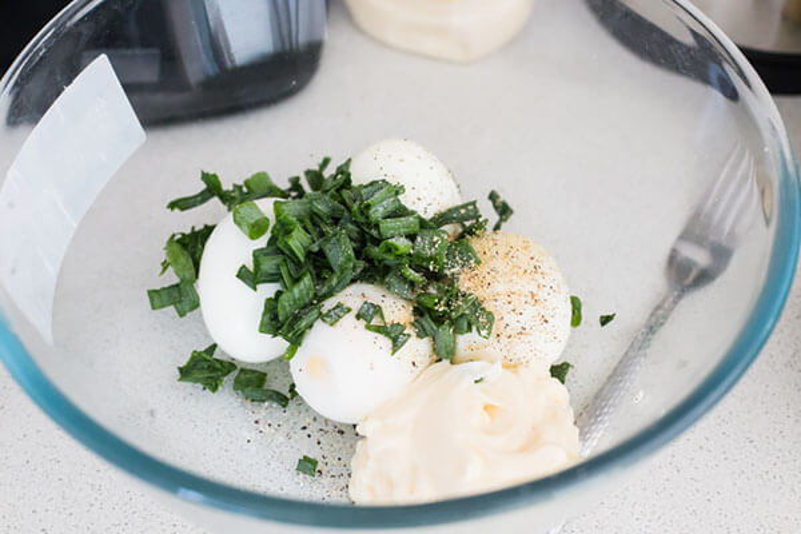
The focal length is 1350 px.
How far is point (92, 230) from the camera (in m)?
0.541
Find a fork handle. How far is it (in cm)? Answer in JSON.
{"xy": [624, 374], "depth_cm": 51.2}
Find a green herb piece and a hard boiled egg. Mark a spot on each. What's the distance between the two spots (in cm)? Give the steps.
Green herb piece: pixel (206, 369), depth ≈ 52.5 cm
Hard boiled egg: pixel (234, 294), depth ≈ 50.1 cm
Gap in the image plane ≈ 3.3 cm
Depth gap = 52.5 - 50.1 = 2.4 cm
Straight-line distance = √(gap in the image plane² + depth gap²) = √(3.3² + 2.4²) = 4.1 cm
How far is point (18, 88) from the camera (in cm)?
50.8
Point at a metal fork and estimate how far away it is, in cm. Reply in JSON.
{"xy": [682, 277], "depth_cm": 52.7}
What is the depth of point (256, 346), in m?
0.509
